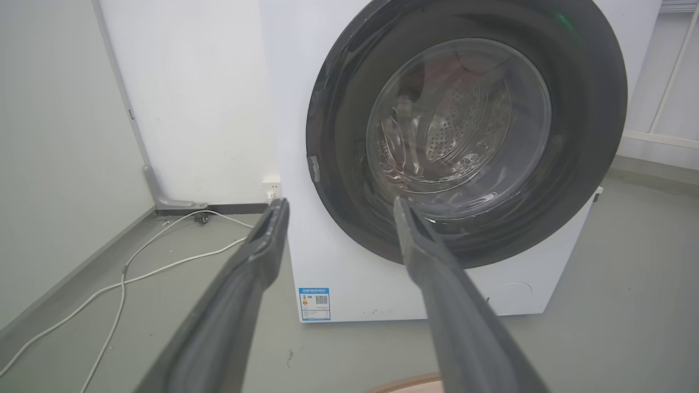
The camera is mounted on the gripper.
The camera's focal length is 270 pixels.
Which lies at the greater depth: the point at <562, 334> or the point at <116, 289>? the point at <116, 289>
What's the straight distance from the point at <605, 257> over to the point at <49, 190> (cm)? roughly 176.3 cm
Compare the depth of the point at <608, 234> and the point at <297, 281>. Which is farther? the point at <608, 234>
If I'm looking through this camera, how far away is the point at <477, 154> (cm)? roughly 51.5 cm
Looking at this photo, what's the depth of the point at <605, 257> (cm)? roughly 87.2 cm
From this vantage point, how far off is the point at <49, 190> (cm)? roughly 74.1 cm
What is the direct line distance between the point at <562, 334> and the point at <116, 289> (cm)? roughly 128.9 cm
